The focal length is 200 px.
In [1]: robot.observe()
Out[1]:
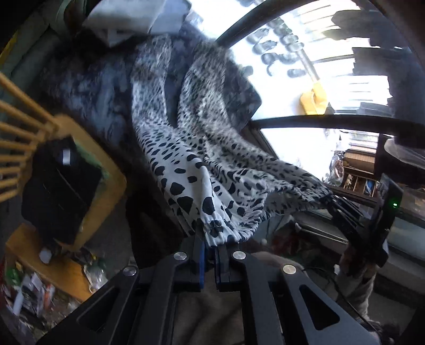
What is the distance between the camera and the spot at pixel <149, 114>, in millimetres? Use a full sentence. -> The depth at the spot at pixel <149, 114> is 565 mm.
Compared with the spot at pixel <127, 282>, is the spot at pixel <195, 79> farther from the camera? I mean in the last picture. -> yes
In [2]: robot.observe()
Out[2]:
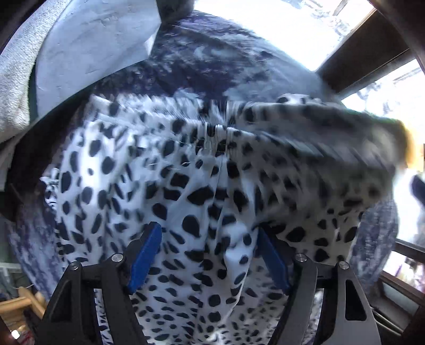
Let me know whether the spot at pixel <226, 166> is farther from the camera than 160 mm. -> no
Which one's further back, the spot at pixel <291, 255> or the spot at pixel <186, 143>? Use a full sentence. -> Of the pair the spot at pixel <291, 255> and the spot at pixel <186, 143>, the one farther out is the spot at pixel <186, 143>.
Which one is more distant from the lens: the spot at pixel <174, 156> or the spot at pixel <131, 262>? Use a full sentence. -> For the spot at pixel <174, 156> versus the spot at pixel <131, 262>, the deeper object is the spot at pixel <174, 156>.
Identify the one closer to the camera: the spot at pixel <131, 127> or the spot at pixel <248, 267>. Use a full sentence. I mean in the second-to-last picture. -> Of the spot at pixel <248, 267> and the spot at pixel <131, 127>, the one nearer the lens is the spot at pixel <248, 267>.
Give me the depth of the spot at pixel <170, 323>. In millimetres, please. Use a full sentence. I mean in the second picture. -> The distance between the camera and the spot at pixel <170, 323> comes out to 115 mm.
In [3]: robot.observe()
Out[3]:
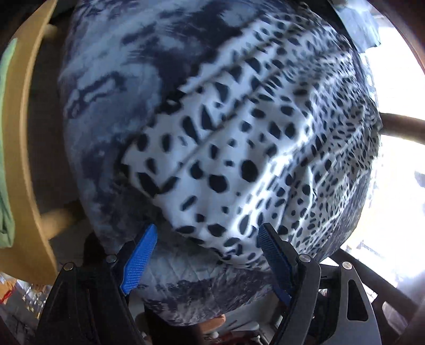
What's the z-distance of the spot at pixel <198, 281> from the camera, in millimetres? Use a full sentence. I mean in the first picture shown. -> Seen from the camera, the spot at pixel <198, 281> lies at a depth of 66 mm.
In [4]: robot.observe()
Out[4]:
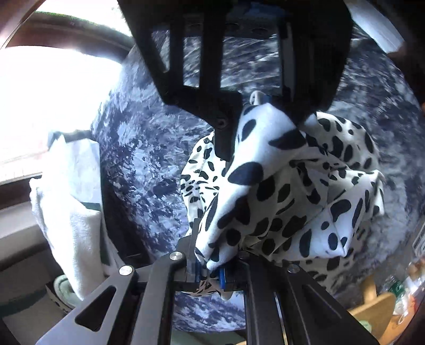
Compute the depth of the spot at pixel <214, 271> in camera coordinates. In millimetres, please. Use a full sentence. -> The spot at pixel <214, 271> is at a depth of 74 mm.
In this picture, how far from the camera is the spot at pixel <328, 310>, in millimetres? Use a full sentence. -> From the viewpoint of this photo, the spot at pixel <328, 310> is 41 mm away.
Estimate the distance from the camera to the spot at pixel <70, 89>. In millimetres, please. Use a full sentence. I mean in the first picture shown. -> From where the picture was taken, the spot at pixel <70, 89> is about 426 mm away.
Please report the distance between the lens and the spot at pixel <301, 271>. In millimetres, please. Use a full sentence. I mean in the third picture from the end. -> The spot at pixel <301, 271> lies at roughly 61 mm from the camera.
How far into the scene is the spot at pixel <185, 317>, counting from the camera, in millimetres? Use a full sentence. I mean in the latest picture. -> The distance between the lens and the spot at pixel <185, 317> is 341 mm.
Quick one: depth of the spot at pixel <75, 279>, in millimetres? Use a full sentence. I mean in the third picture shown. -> Measured from the camera, the spot at pixel <75, 279> is 50 mm away.
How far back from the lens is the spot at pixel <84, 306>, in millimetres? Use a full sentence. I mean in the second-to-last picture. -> The spot at pixel <84, 306> is at a depth of 42 mm.
